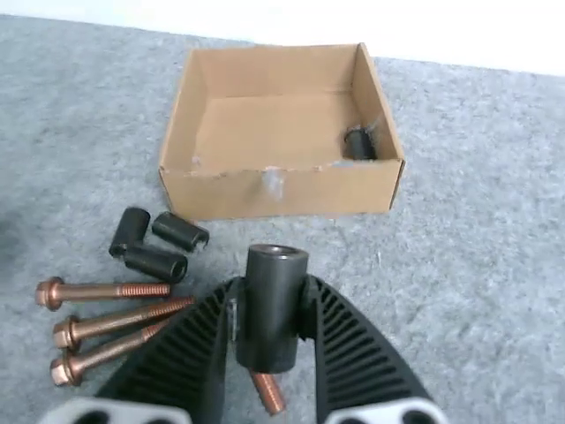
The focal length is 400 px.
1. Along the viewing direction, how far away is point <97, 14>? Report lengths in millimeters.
Approx. 478 millimeters
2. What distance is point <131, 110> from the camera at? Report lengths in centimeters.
Approx. 36.8 centimeters
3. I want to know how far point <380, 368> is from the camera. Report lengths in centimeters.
Approx. 8.6 centimeters
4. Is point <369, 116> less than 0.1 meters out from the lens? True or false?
False
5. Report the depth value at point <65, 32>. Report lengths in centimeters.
Approx. 47.3 centimeters
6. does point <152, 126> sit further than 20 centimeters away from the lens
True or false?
True
